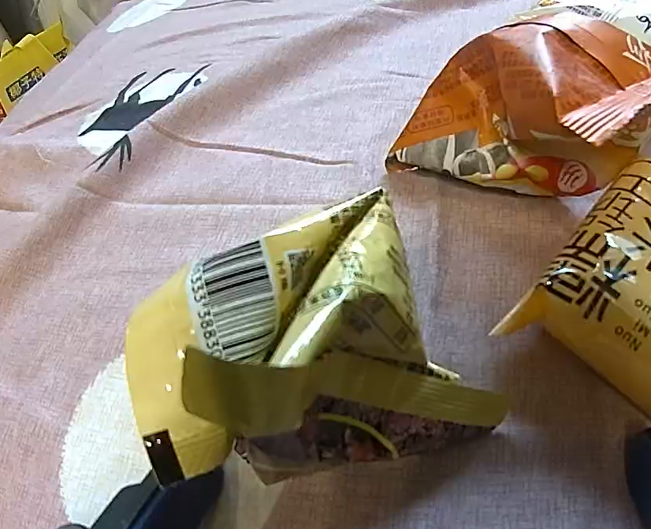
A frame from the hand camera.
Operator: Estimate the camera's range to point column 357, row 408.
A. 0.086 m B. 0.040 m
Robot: A.
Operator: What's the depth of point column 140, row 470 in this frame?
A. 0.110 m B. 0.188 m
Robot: A.
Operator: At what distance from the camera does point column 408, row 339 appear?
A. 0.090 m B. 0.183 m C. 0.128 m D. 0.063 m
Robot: A.
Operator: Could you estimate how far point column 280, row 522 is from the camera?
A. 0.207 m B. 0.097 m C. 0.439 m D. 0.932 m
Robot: B.
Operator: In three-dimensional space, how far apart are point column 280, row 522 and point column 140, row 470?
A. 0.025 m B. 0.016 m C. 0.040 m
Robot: C.
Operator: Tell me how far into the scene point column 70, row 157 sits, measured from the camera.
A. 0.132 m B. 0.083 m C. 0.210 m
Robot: C.
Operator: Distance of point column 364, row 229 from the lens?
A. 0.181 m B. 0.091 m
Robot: B.
